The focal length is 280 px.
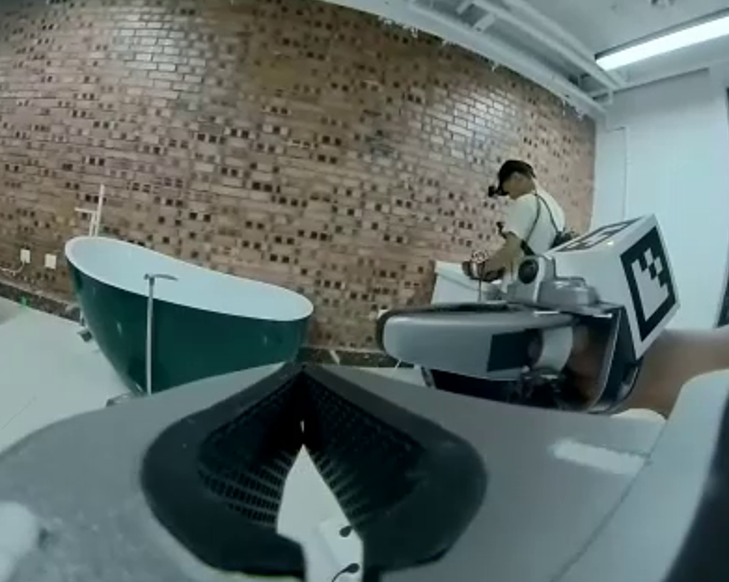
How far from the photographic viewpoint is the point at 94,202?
1139 millimetres

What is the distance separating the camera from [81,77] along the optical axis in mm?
827

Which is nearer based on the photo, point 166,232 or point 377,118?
point 166,232

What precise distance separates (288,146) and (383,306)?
48.10 inches

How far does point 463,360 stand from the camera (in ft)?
0.482

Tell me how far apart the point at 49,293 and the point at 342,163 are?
7.223 feet

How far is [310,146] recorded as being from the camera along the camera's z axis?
4.903 feet

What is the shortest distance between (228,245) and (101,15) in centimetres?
184.3

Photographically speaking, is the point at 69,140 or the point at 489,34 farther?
the point at 489,34

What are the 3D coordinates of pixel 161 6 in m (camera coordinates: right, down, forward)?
(-1.184, -1.739, 0.859)

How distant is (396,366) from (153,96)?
2.437m

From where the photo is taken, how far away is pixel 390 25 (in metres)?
1.403

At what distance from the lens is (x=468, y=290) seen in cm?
171.1

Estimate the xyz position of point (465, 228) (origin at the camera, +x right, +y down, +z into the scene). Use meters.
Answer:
(0.741, -0.430, 2.021)

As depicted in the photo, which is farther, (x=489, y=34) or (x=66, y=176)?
(x=489, y=34)

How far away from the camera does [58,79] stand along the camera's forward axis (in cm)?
75.7

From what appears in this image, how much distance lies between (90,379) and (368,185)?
1.919m

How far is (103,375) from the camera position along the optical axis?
1.063m

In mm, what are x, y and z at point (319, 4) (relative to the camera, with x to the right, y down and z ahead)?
(-184, -1814, 1209)

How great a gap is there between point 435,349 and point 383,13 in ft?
7.246

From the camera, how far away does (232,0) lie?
1.015 metres
